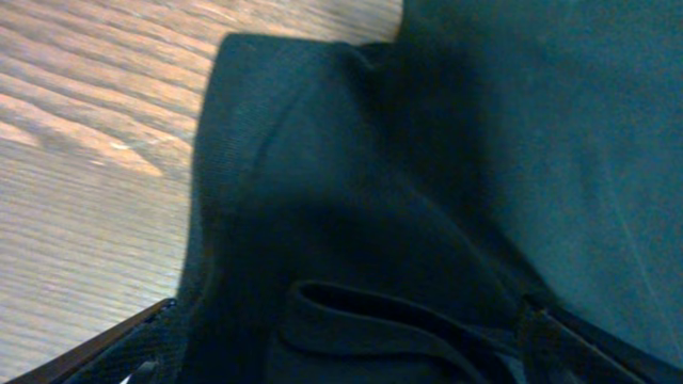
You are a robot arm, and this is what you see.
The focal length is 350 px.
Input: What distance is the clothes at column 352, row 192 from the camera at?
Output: About 17.0cm.
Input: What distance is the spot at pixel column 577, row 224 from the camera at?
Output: About 17.8cm.
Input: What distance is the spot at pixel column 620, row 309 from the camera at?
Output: About 17.2cm.
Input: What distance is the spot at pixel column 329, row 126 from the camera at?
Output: About 17.6cm.
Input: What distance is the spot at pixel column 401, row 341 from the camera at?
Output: About 16.2cm.
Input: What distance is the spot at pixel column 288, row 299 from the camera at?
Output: About 16.1cm.
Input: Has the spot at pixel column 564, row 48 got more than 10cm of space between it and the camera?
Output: Yes.
